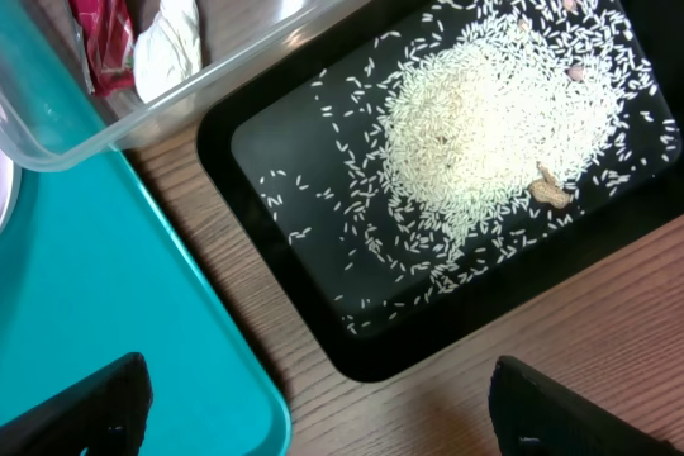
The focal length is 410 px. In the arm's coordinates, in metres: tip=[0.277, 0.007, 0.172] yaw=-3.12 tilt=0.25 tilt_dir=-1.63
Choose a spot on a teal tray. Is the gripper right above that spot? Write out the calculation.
Teal tray: pixel (86, 290)
Spot straight below the gripper: (314, 231)
Offset right in the picture ≈ -0.154 m
Offset up in the picture ≈ -0.042 m
Picture right, in the arm's axes = (cos(yaw), sin(yaw)) = (cos(-3.12), sin(-3.12)) = (-1.000, -0.022)
Picture up, in the arm's axes = (-sin(yaw), cos(yaw)) = (0.022, -1.000)
Move = offset right · picture right + offset up · picture up = -0.154 · (-1.000, -0.022) + (-0.042) · (0.022, -1.000) = (0.153, 0.045) m
Goal = tip + move = (0.277, 0.007) + (0.153, 0.045) = (0.430, 0.052) m
Distance to move = √(0.153² + 0.045²) = 0.159 m
Lined up (within 0.02 m)? 0.159 ≥ 0.02, so no
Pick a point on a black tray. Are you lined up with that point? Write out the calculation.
Black tray: pixel (374, 354)
Spot straight below the gripper: (314, 231)
Offset right in the picture ≈ 0.039 m
Offset up in the picture ≈ -0.080 m
Picture right, in the arm's axes = (cos(yaw), sin(yaw)) = (cos(-3.12), sin(-3.12)) = (-1.000, -0.022)
Picture up, in the arm's axes = (-sin(yaw), cos(yaw)) = (0.022, -1.000)
Move = offset right · picture right + offset up · picture up = 0.039 · (-1.000, -0.022) + (-0.080) · (0.022, -1.000) = (-0.041, 0.079) m
Goal = tip + move = (0.277, 0.007) + (-0.041, 0.079) = (0.236, 0.086) m
Distance to move = √((-0.041)² + 0.079²) = 0.089 m
Lined up (within 0.02 m)? 0.089 ≥ 0.02, so no
